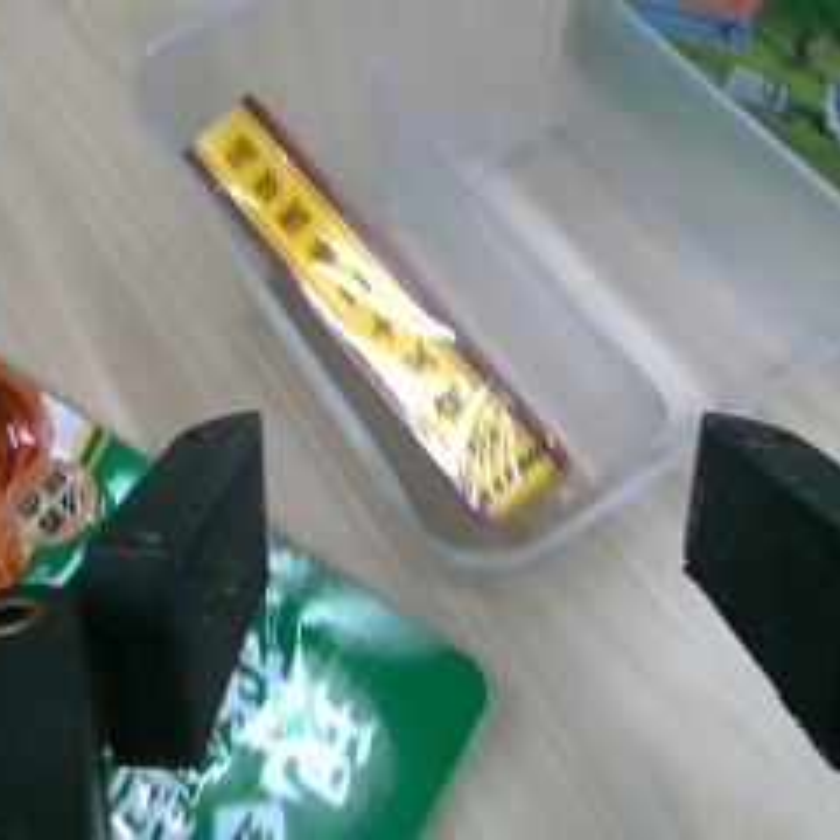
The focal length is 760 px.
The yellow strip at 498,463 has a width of 2 cm.
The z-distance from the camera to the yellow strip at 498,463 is 16 cm.
